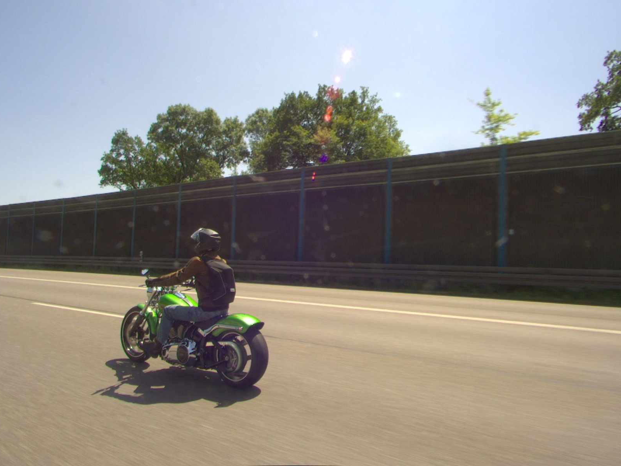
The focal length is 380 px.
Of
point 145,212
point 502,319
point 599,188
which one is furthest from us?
point 145,212

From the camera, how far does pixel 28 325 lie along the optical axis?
6988 mm

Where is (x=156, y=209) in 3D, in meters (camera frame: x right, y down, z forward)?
(-9.12, -1.31, 22.18)

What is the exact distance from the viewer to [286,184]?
1786cm

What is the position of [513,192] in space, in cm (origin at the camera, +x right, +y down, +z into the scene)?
(688, -134, 1332)

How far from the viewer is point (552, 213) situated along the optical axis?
500 inches

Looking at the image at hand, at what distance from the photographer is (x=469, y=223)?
13.9 metres

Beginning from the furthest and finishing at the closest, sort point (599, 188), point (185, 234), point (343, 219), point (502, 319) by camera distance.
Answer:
point (185, 234) > point (343, 219) > point (599, 188) > point (502, 319)

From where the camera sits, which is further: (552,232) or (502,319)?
(552,232)

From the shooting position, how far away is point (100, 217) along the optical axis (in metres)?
24.9

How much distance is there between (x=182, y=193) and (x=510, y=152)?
16.1 m

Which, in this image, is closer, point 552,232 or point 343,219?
point 552,232

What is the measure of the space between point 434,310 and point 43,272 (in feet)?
70.7

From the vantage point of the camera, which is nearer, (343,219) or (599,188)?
(599,188)

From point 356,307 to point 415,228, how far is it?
635cm

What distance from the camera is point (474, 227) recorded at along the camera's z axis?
45.2 ft

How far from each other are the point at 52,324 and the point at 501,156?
45.6ft

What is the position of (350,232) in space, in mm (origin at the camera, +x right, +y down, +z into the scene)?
(1676, 1, 16074)

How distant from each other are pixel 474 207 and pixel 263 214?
9292mm

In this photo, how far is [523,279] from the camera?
38.4ft

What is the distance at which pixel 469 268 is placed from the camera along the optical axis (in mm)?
12677

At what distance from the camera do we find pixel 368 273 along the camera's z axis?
46.5ft

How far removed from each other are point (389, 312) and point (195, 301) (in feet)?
18.8
